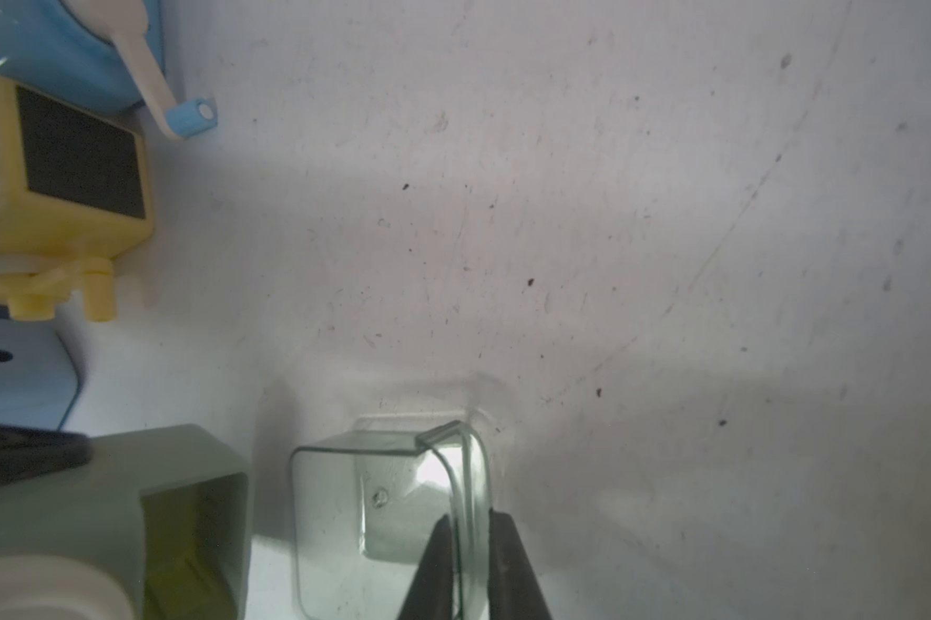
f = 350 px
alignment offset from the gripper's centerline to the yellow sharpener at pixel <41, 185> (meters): left: 0.162; up: 0.071
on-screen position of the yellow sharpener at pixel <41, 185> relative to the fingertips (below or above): above
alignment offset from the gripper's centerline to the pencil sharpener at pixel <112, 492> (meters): left: 0.095; up: 0.006
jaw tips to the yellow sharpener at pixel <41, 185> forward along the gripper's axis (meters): 0.083
